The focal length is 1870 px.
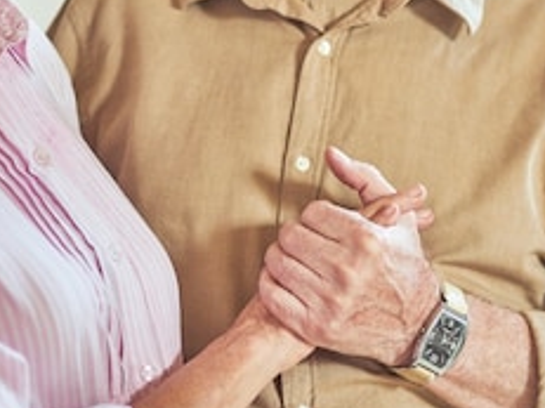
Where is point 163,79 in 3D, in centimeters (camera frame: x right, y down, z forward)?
(-11, -13, 195)

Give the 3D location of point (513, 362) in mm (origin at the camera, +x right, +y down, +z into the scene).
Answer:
(230, 152, 1793)

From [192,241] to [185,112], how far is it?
14 centimetres

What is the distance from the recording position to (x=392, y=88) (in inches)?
74.8

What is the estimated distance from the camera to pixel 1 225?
155cm

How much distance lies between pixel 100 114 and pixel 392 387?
0.43 metres

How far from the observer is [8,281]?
153cm

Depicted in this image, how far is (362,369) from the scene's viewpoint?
1840mm

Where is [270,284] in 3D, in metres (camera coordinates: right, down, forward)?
(0.00, 0.07, 1.70)

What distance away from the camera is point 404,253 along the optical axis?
5.64ft

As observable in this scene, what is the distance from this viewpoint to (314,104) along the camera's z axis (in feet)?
6.22

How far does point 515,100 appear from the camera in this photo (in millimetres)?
1894

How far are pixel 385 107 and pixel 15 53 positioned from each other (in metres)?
0.38

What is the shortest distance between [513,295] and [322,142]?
25 cm

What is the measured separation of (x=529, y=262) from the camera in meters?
1.88

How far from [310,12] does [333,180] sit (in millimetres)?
188

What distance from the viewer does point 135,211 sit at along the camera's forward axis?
1.82 m

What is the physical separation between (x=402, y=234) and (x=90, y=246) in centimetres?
29
